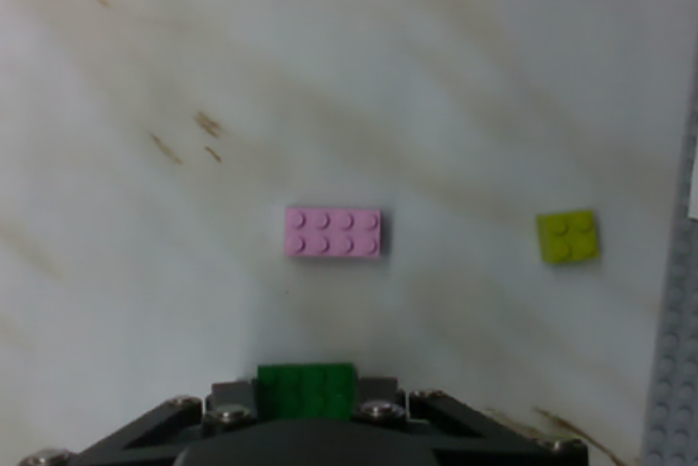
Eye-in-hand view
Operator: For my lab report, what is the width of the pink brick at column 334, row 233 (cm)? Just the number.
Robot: 1.6
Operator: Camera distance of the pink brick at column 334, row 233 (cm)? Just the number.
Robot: 25.7
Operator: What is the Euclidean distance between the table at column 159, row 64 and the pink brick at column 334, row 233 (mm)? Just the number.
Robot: 83
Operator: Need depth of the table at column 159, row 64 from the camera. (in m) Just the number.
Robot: 0.266
